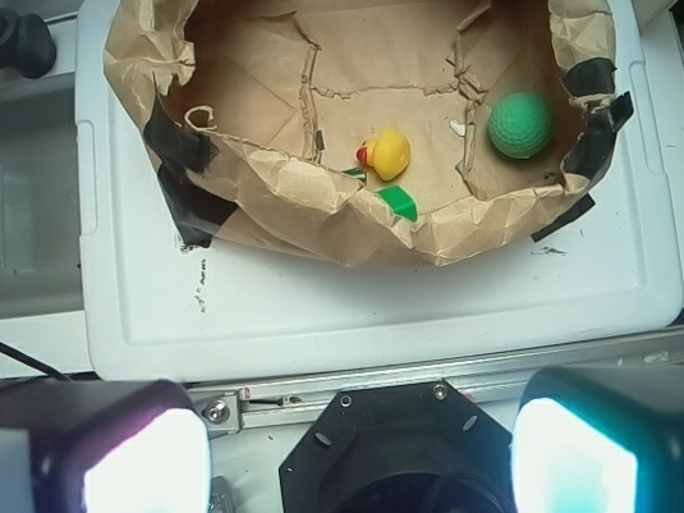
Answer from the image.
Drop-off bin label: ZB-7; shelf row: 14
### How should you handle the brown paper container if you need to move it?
Gently, so the paper doesn't tear.

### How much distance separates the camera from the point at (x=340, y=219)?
17.8 cm

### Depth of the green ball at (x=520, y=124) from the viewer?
25.8 cm

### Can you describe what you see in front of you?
I see an open brown paper container patched with black tape on a white plastic surface, holding a yellow rubber duck, a dimpled green ball and a green block, with parts of my gripper at the bottom.

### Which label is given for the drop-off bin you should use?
The drop-off bin label is ZB-7.

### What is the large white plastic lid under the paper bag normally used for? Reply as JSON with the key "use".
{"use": "covering a storage container"}

